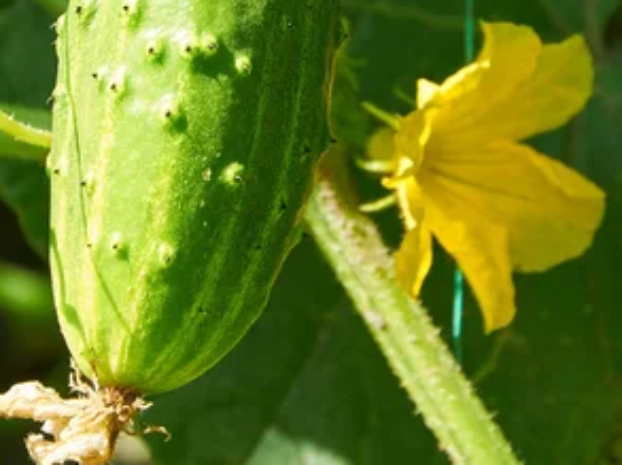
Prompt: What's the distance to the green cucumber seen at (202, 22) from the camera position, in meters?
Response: 0.330m

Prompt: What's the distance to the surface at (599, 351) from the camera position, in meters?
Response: 0.423m

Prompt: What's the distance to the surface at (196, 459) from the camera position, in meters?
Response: 0.412m

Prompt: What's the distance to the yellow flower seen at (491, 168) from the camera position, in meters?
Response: 0.378m

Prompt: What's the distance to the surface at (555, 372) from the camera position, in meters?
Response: 0.421m

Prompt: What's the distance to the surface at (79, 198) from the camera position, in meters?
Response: 0.338m

